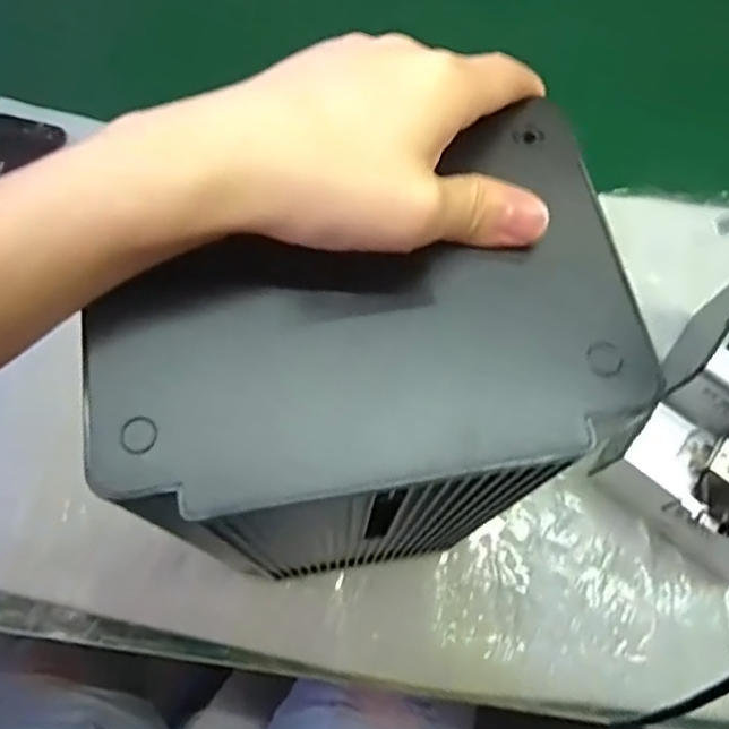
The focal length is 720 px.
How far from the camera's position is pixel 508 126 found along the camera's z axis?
11.07 inches

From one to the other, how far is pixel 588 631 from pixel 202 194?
473 millimetres

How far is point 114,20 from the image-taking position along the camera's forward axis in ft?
2.681

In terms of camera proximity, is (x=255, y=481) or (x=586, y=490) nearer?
(x=255, y=481)

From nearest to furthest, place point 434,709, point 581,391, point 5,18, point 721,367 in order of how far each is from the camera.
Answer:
point 581,391 → point 721,367 → point 434,709 → point 5,18

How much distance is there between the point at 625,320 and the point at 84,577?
0.456 m

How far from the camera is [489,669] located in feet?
1.823

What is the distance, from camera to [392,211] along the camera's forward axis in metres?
0.222

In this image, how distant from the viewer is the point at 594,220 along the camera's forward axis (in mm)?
267

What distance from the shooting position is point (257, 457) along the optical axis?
237 mm

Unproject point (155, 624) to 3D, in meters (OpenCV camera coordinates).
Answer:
(-0.153, 0.186, 0.547)

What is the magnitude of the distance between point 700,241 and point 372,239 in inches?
21.96

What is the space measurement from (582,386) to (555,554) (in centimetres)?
36.4

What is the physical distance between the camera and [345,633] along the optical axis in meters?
0.564

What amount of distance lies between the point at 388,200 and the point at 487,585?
41.7 cm

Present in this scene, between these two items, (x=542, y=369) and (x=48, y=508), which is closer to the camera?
(x=542, y=369)

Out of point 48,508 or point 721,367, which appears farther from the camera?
point 48,508

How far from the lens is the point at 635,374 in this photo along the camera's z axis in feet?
0.814

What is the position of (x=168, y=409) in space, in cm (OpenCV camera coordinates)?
(-6.5, 1.4, 24.0)

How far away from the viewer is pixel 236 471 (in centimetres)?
23.5

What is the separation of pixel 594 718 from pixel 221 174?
0.500 m

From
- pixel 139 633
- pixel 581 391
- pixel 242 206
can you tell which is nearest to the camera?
pixel 242 206

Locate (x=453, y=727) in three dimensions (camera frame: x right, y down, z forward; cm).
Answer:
(7.4, 30.1, 65.5)
